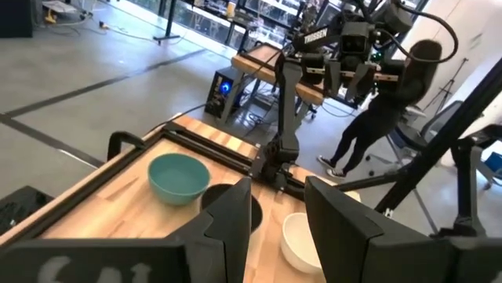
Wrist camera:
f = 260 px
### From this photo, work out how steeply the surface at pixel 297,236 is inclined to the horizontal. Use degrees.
42

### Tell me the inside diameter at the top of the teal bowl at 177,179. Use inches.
5.4

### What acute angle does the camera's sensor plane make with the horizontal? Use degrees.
60

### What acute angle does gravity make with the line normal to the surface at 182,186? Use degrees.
21

